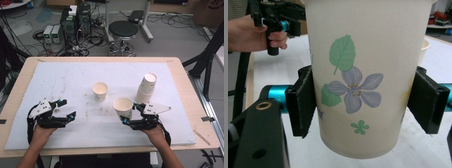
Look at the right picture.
Question: The point at (282, 129) and the point at (307, 158): which one is nearer to the camera?
Answer: the point at (282, 129)

Question: Camera distance of the point at (266, 146)? Measure in mm.
Answer: 49 mm

Question: For this image, determine the depth of the cup at (364, 77). Measure in mm.
Answer: 67 mm

Question: Please compare the point at (373, 125) and the point at (315, 131) and say which is nearer to the camera.
Answer: the point at (373, 125)

Question: please estimate depth for the point at (299, 157)
Measure in mm.
Answer: 174 mm

Question: If I'm looking through this camera, how far away is the point at (396, 92)? Measure in mm.
Answer: 74 mm

